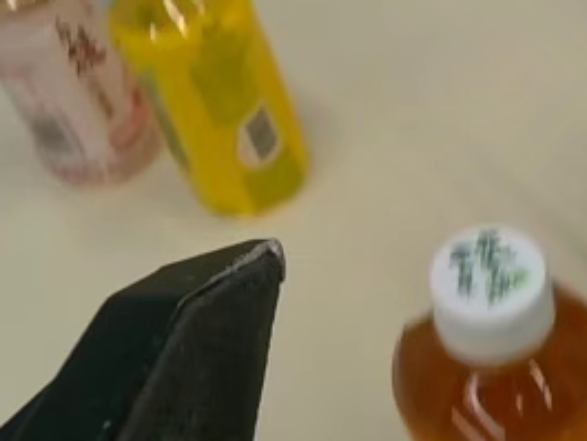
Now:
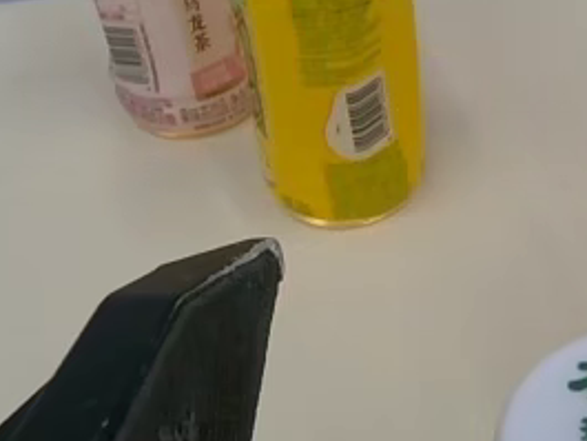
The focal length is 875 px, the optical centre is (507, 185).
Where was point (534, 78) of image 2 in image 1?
[364, 60]
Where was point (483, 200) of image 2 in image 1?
[358, 165]
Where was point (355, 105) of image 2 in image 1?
[252, 130]
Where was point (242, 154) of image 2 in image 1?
[169, 186]
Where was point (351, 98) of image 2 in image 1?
[248, 126]
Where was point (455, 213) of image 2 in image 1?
[341, 181]
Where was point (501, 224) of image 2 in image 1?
[376, 179]
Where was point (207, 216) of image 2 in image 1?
[159, 237]
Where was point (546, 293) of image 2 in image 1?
[422, 217]
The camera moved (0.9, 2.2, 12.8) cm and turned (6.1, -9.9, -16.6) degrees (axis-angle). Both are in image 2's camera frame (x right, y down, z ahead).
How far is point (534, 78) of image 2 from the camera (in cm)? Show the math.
In image 1: (364, 60)
Lens distortion: small
With the camera's turn undone = (364, 60) rotated by (-6.1, 9.9, 16.6) degrees = (543, 140)
Shift in y = 140 − 78 = 62 px
Pixels from centre = 140 − 185 = -45 px
Depth = (focal length × move down − pixels from centre × move ahead) / shift = (875 × 2.2 − (-45) × 12.8) / 62 = (1925 − (-576)) / 62 = 2501 / 62 = 40.3 cm
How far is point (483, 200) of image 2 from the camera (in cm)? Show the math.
In image 1: (358, 165)
Lens distortion: small
With the camera's turn undone = (358, 165) rotated by (-6.1, 9.9, 16.6) degrees = (507, 237)
Shift in y = 237 − 200 = 37 px
Pixels from centre = 237 − 185 = 52 px
Depth = (focal length × move down − pixels from centre × move ahead) / shift = (875 × 2.2 − 52 × 12.8) / 37 = (1925 − 665.6) / 37 = 1259.4 / 37 = 34.0 cm
